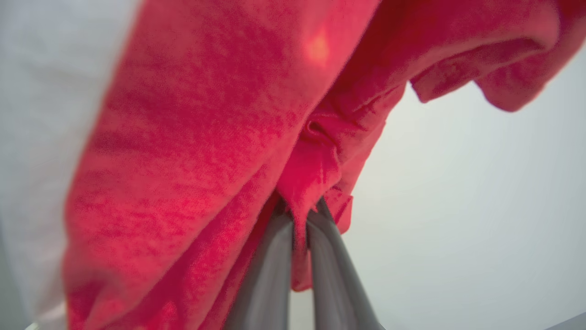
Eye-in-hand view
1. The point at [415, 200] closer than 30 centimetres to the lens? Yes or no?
No.
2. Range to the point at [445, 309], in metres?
I'd say 0.51 metres.
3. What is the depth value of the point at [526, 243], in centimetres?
The point at [526, 243] sits about 41 centimetres away.
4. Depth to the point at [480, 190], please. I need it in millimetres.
434 millimetres.
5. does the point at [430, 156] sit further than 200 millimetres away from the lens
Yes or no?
Yes.
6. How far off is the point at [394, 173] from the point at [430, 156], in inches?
Close to 3 inches.
